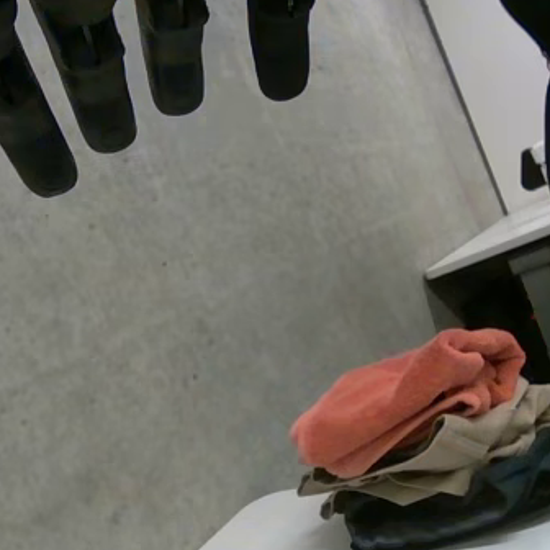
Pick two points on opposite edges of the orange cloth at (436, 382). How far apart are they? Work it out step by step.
Physical size ≈ 24.0 cm
Edge pixels: (300, 451), (516, 342)
Apparent size = √((516 - 300)² + (451 - 342)²) = 242 px
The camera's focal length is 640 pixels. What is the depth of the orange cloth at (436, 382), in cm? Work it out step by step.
Distance from the camera = focal length × physical size / apparent size = 640 × 24.0 / 242 = 63.5 cm
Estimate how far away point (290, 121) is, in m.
1.434
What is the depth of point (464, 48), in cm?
241.5
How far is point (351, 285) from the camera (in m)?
1.451
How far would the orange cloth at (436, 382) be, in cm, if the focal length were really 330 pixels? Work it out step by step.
Distance from the camera = focal length × physical size / apparent size = 330 × 24.0 / 242 = 32.7 cm
